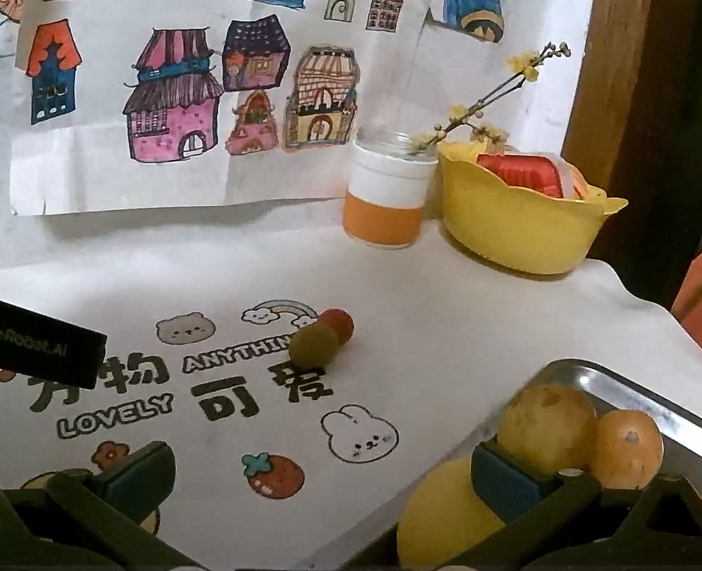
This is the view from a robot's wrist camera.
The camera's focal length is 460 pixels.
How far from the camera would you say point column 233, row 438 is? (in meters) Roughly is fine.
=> about 0.21 m
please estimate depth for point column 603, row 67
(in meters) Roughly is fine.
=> about 0.46 m
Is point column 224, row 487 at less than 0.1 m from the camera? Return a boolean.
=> false
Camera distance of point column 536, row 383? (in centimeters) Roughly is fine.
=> about 28 cm
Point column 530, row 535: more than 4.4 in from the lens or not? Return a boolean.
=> false
